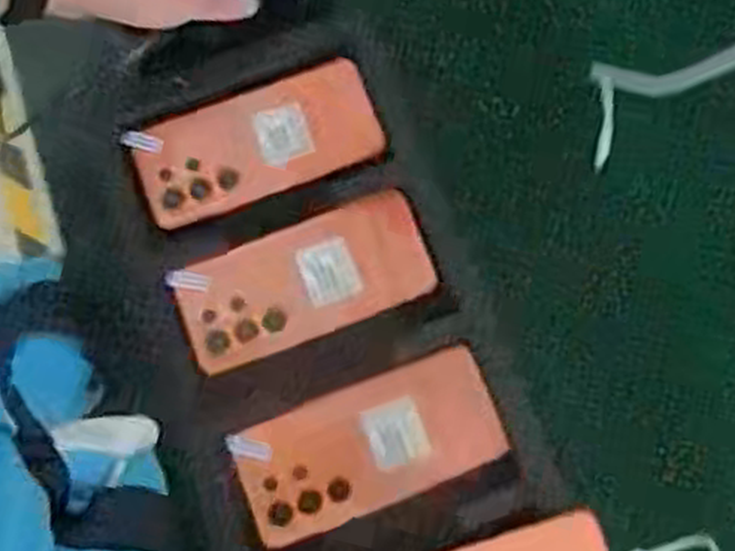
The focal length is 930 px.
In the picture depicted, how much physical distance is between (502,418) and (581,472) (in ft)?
0.194

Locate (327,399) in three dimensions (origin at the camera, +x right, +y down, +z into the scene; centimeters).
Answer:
(-2.6, 8.1, 60.9)

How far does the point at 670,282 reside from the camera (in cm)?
62.1

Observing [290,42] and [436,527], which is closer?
[436,527]

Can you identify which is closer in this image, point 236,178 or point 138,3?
point 138,3

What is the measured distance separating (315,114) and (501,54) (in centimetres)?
14.1

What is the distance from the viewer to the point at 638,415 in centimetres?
59.2

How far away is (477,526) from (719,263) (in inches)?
9.44

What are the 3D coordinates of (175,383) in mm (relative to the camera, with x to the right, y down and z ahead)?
(-127, 71, 621)

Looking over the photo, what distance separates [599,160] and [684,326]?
0.414 feet

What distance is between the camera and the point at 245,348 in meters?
0.624

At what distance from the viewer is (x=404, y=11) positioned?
68.2 centimetres

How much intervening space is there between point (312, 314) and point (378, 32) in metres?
0.214

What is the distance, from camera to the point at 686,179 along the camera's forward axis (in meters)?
0.635

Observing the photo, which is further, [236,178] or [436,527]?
[236,178]

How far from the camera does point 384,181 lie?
0.649m

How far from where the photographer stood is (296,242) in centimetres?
64.2

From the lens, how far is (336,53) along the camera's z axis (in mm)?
671

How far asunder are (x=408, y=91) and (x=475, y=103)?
49mm

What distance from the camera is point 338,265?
638 mm

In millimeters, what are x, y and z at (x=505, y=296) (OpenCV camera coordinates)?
(93, 14, 622)
